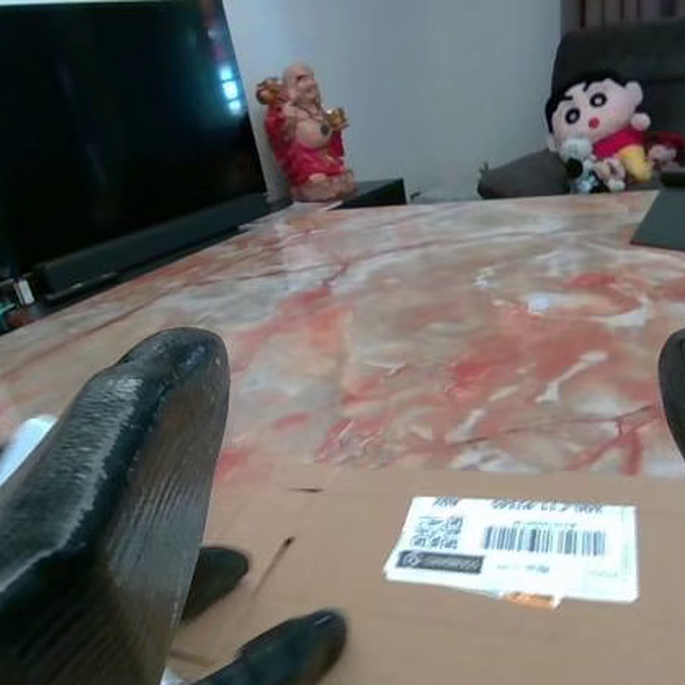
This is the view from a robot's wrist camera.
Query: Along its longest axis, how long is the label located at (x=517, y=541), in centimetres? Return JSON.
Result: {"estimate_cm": 10.0}
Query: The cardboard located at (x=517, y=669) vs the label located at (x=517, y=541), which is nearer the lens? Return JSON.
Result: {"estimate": "cardboard"}
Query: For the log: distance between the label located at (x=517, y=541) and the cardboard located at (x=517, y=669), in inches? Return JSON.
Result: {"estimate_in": 2.6}
